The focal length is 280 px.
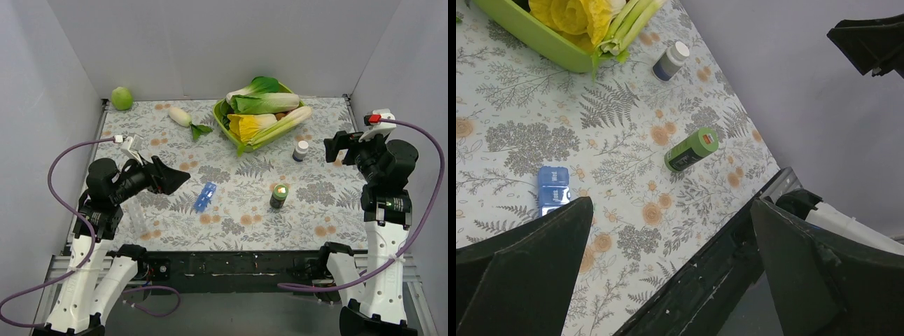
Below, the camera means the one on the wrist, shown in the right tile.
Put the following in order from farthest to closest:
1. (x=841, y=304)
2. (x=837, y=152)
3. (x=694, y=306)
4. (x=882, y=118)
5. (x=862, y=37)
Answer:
(x=837, y=152)
(x=882, y=118)
(x=694, y=306)
(x=862, y=37)
(x=841, y=304)

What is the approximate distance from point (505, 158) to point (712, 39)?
0.708 meters

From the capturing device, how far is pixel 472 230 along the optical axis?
32.8cm

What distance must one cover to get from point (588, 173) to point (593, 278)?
0.162 metres

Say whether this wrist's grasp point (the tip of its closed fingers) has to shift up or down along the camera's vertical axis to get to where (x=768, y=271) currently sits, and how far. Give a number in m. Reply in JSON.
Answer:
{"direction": "down", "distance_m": 0.028}

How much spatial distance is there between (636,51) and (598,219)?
0.405 m

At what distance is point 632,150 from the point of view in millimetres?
517

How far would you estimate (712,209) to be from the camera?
0.588 m

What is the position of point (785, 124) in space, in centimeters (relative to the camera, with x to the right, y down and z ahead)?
(33.0, -13.7, 80.8)

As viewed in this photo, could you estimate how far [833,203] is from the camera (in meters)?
0.805

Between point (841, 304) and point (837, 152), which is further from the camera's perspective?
point (837, 152)

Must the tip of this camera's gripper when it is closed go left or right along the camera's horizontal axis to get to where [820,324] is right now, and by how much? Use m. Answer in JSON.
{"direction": "right", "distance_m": 0.045}

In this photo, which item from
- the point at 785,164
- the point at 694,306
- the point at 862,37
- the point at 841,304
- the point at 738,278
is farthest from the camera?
the point at 785,164

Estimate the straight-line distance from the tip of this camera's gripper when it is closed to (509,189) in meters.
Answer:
0.312

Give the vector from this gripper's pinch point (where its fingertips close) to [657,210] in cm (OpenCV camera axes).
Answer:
(-2.9, 5.5, 35.4)

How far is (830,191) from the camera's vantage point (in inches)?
31.49

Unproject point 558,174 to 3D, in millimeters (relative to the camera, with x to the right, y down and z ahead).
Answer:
(-166, 6, 391)

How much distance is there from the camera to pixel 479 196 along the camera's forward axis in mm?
344

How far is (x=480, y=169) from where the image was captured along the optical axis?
13.98 inches

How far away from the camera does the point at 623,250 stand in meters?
0.434

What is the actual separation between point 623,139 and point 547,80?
0.160 m

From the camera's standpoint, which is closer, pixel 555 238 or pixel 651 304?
pixel 555 238

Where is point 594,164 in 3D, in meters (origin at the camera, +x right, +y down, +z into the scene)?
(-0.134, -0.011, 0.459)

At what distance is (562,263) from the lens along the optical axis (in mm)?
111

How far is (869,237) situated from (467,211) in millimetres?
620

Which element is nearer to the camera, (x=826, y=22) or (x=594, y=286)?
(x=594, y=286)

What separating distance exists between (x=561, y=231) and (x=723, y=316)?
0.482 metres
